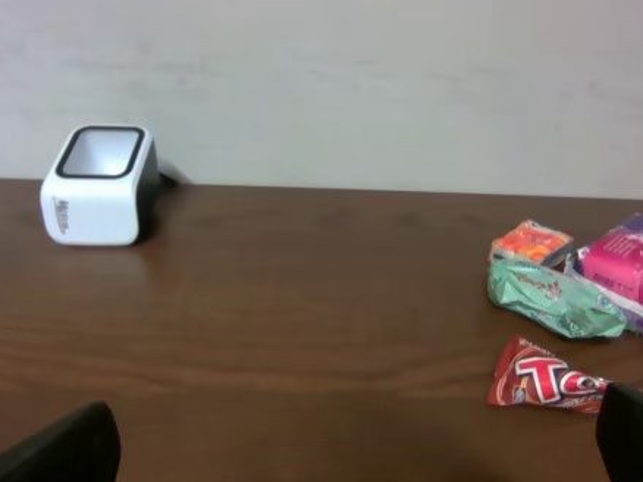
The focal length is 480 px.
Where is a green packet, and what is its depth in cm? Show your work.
Pixel: (564, 303)
Endpoints: (546, 326), (565, 276)
Apparent size = sqrt((565 - 546)**2 + (326 - 276)**2) = 53 px
Real size ~ 4.4 cm
Distance = focal length * real size / apparent size = 480 * 4.4 / 53 = 39.8 cm
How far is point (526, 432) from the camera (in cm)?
30.0
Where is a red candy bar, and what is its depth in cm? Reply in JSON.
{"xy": [535, 379], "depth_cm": 30.8}
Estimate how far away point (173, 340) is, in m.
0.36
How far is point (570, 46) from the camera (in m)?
0.54
